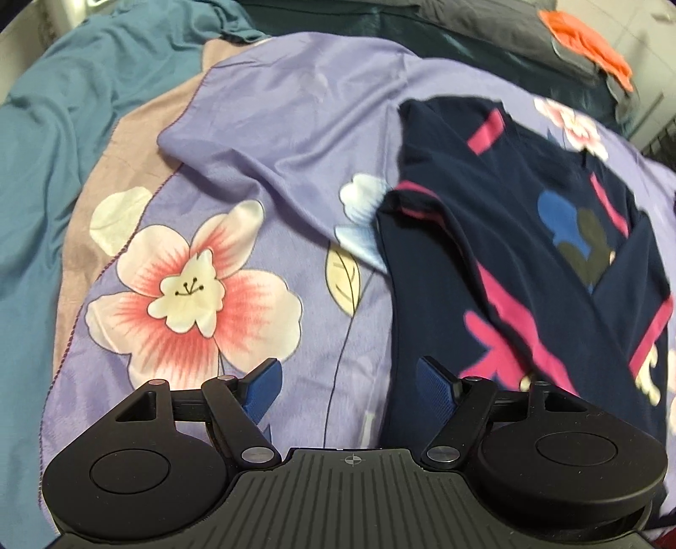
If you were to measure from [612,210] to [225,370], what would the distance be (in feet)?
1.576

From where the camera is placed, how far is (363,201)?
26.2 cm

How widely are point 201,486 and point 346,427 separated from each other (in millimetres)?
155

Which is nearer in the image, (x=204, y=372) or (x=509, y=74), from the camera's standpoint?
(x=204, y=372)

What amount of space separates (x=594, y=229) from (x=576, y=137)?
207 mm

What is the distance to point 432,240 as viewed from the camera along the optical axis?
0.242 metres

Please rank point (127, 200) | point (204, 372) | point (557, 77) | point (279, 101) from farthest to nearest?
point (557, 77) > point (279, 101) > point (127, 200) > point (204, 372)

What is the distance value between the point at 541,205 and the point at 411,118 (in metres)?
0.165

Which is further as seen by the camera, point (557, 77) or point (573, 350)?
point (557, 77)

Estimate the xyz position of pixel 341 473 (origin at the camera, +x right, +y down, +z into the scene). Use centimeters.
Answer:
(-0.2, 3.8, 5.7)

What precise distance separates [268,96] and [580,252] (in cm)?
37.7

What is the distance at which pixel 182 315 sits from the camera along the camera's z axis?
18.9cm

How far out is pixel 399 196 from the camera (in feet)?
0.790

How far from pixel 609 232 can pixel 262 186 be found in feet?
1.313

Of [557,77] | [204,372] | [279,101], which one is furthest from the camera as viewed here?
[557,77]

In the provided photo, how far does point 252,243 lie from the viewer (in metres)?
0.230

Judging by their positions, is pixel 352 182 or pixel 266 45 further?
pixel 266 45

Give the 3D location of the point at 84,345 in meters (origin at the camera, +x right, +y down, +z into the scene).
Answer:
(-0.179, 0.039, 0.152)

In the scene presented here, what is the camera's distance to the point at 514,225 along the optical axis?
0.264m

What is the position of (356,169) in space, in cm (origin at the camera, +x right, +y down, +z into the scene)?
(0.4, -10.8, 27.6)

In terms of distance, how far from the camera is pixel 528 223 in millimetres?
269

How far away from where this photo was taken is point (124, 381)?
6.19 inches

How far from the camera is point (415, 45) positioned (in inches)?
26.64
